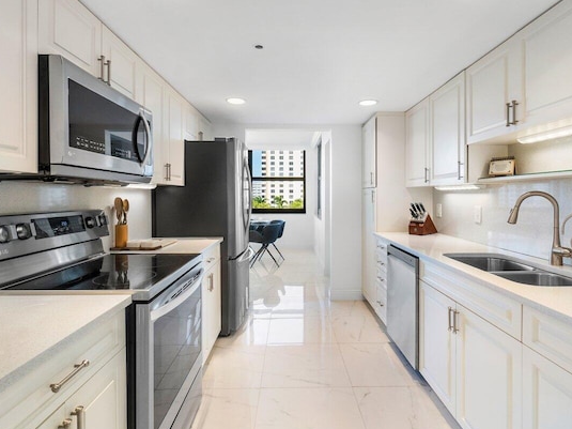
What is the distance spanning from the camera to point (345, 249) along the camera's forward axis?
4032 millimetres

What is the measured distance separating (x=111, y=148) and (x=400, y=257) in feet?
6.71

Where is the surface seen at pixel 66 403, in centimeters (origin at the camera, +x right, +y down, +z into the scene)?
(-60, 52, 95)

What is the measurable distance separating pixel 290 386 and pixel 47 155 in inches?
75.2

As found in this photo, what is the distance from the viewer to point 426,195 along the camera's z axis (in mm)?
3417

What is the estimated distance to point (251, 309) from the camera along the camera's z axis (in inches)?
149

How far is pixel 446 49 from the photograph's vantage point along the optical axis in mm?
1968

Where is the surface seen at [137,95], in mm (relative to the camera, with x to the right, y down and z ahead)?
(-927, -744, 2139)

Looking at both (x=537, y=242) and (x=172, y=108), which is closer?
(x=537, y=242)

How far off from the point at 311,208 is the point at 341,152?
414cm

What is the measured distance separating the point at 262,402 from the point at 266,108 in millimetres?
2528

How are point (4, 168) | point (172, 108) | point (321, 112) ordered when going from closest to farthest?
point (4, 168), point (172, 108), point (321, 112)

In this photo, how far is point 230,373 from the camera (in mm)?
2445

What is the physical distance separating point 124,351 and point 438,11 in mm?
2018

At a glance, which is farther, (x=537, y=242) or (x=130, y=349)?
(x=537, y=242)

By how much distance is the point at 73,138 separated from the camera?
137cm

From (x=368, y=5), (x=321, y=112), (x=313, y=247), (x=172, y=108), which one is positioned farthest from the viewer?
(x=313, y=247)

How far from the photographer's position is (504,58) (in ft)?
6.01

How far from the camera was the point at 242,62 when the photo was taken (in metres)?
2.21

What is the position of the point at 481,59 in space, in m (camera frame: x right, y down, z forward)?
(1.23, -0.98, 2.05)

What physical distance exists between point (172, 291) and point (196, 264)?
0.49 meters

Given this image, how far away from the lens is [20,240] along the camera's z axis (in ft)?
4.90

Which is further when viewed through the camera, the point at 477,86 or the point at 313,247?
the point at 313,247
